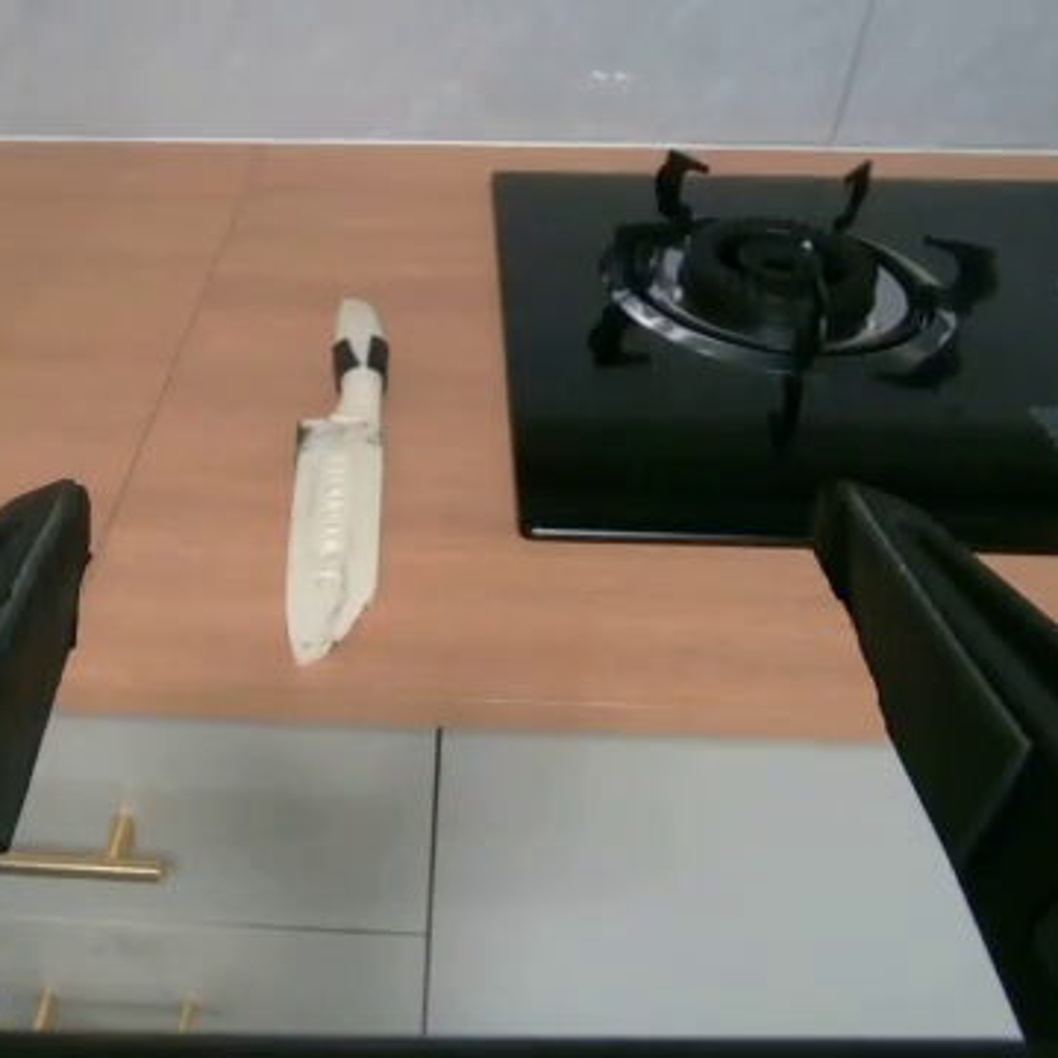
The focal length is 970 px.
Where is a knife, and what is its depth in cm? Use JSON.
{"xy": [342, 442], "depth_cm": 48.9}
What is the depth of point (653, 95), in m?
0.796
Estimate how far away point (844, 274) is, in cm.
61.7
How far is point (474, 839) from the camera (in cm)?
49.8
